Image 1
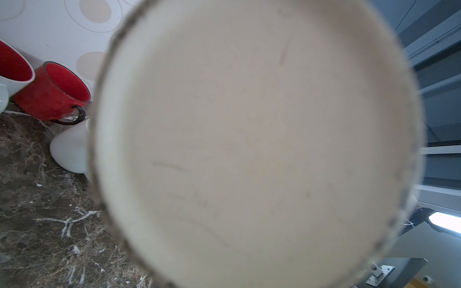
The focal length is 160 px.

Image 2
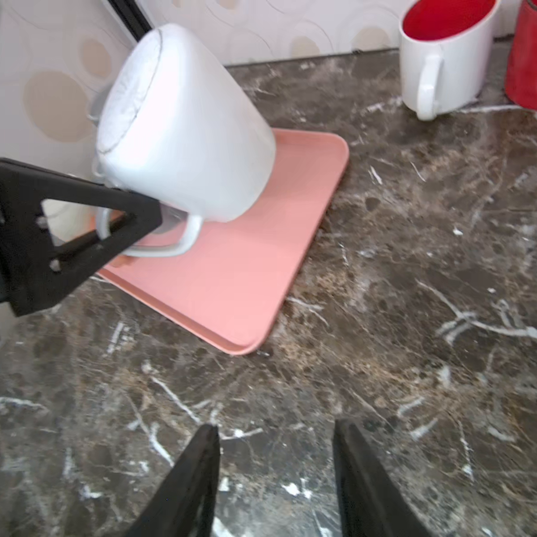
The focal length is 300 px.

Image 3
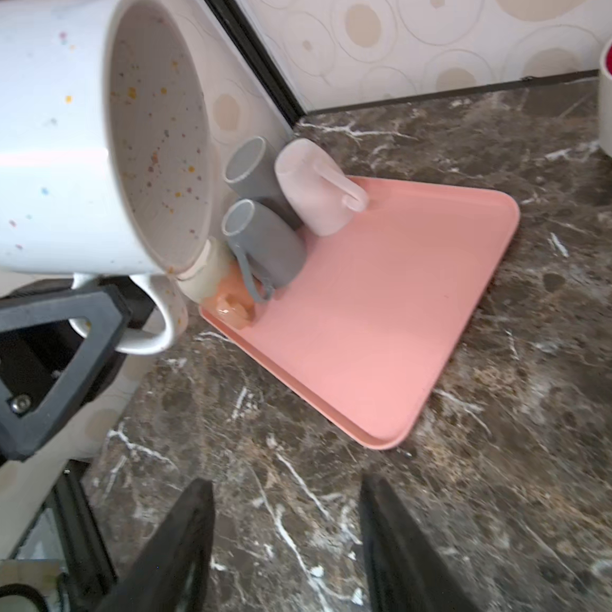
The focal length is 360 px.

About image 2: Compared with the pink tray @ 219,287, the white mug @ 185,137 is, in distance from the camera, closer.
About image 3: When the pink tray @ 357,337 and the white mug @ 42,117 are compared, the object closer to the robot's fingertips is the white mug.
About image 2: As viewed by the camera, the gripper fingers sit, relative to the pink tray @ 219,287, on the right.
